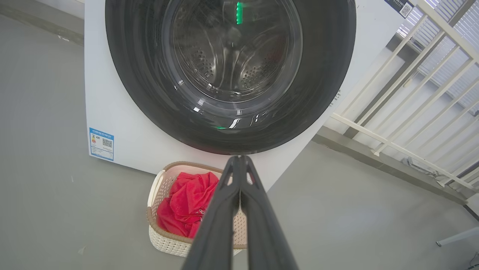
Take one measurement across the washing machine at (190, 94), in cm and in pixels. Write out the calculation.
Actual size ≈ 63.7 cm
Edge pixels: (85, 94), (346, 94)
Size in pixels = 346 - 85 = 261 px
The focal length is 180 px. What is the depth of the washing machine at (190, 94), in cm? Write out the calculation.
Distance = focal length * actual size / size in pixels = 180 * 63.7 / 261 = 43.9 cm
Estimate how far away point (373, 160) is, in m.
1.511
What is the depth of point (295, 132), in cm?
44.1
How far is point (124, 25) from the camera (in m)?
0.324
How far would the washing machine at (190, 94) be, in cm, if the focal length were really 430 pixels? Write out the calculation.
Distance = focal length * actual size / size in pixels = 430 * 63.7 / 261 = 104.9 cm
